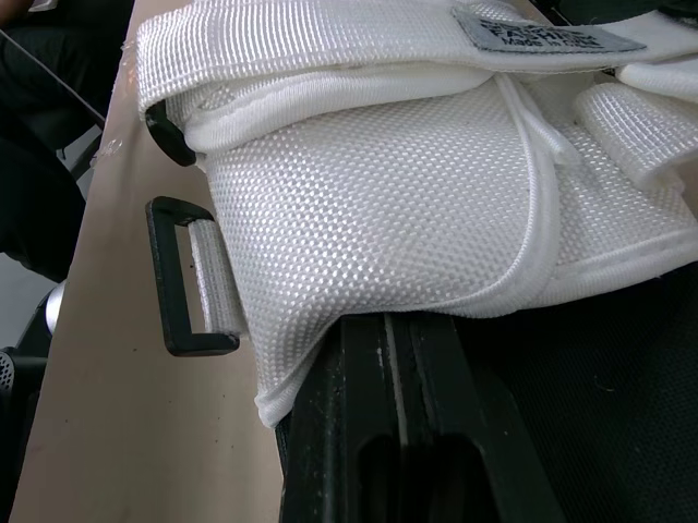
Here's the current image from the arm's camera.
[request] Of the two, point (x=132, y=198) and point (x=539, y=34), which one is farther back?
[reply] Point (x=132, y=198)
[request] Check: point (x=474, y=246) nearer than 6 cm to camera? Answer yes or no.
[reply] No
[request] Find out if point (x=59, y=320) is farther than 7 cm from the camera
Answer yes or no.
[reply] Yes
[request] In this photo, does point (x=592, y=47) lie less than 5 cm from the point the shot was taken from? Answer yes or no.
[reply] No
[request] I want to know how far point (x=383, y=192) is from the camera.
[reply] Approximately 7.9 cm
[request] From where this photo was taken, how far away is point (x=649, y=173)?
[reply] Approximately 8.9 cm
